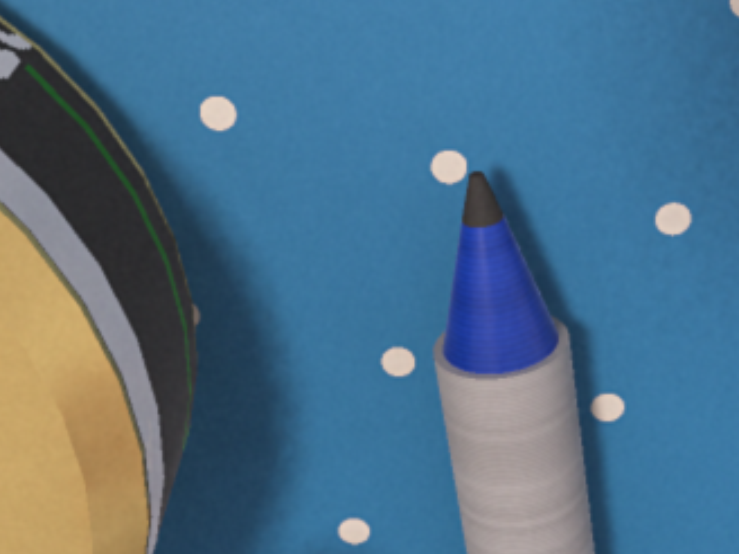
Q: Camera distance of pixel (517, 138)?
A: about 153 mm
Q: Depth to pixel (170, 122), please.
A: about 155 mm
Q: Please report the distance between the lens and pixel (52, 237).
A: about 130 mm
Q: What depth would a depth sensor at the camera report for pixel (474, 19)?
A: about 148 mm
